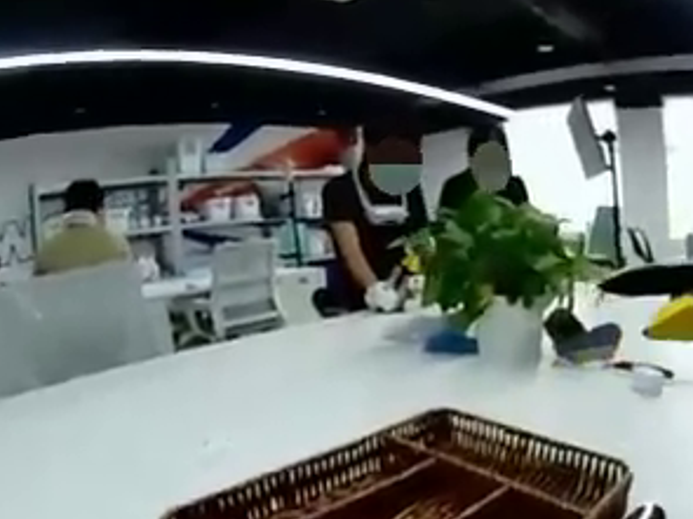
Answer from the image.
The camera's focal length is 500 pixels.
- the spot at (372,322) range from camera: 123.0 centimeters
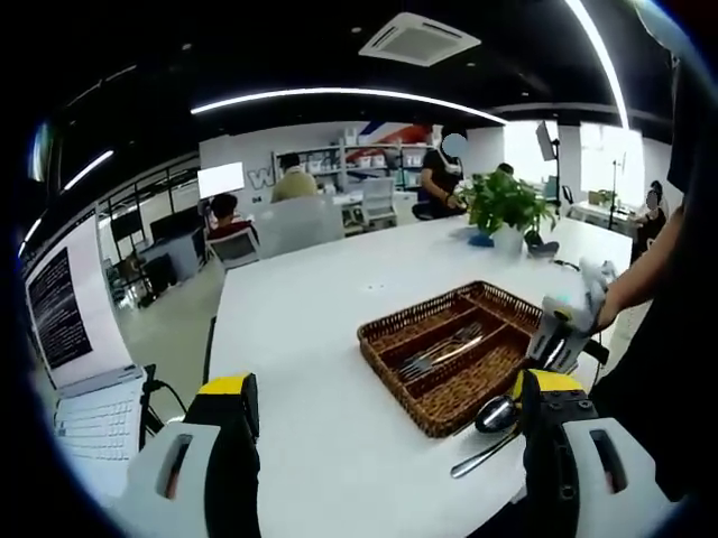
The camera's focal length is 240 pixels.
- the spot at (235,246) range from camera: 169.2 centimeters
